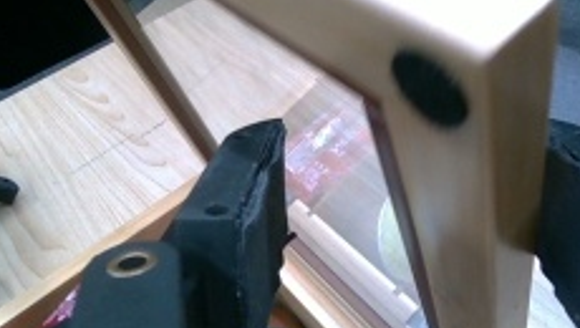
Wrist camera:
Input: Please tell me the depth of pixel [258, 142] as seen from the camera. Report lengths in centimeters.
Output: 9.3
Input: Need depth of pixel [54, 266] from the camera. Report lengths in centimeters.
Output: 43.0
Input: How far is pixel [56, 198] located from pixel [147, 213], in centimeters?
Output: 16.5
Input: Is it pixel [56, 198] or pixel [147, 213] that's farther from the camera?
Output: pixel [56, 198]
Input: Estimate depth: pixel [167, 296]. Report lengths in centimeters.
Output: 6.4
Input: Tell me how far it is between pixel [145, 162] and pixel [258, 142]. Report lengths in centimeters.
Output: 40.6
